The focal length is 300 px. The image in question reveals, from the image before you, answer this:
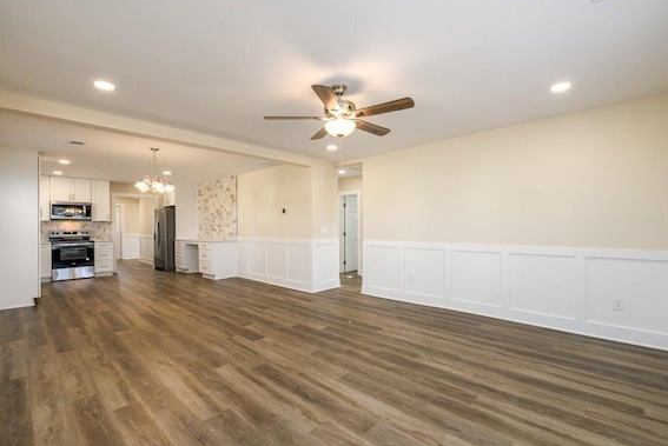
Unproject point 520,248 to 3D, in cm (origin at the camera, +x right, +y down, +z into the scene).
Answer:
(238, 33, 378)

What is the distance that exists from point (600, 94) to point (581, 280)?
1.97 meters

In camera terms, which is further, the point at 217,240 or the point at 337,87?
the point at 217,240

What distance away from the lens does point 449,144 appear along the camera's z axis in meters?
4.42

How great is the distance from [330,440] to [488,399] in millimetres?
1194

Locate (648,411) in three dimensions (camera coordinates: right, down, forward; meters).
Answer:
(2.12, 1.27, 1.96)

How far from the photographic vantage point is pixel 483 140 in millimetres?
4080

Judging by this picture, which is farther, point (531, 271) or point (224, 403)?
point (531, 271)

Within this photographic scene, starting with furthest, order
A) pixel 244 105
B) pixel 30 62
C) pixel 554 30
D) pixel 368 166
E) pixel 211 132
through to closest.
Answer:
pixel 368 166
pixel 211 132
pixel 244 105
pixel 30 62
pixel 554 30

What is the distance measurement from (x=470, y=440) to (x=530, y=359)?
4.75ft

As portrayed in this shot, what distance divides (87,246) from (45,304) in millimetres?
2809

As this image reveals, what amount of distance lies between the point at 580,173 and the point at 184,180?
8.47 m

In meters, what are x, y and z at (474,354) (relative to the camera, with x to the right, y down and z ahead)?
(1.36, 1.28, 2.86)

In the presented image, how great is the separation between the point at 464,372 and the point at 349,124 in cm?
235

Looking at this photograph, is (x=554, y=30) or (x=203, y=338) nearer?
(x=554, y=30)

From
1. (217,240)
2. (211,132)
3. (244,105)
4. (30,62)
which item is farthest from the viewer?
(217,240)

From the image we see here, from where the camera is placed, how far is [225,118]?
3534 millimetres

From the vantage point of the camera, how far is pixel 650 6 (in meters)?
1.76

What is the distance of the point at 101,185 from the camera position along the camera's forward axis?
7905 mm

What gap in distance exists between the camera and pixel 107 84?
268 cm

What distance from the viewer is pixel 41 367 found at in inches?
107

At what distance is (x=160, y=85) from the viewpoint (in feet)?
8.93

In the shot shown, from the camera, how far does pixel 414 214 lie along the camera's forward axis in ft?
15.9
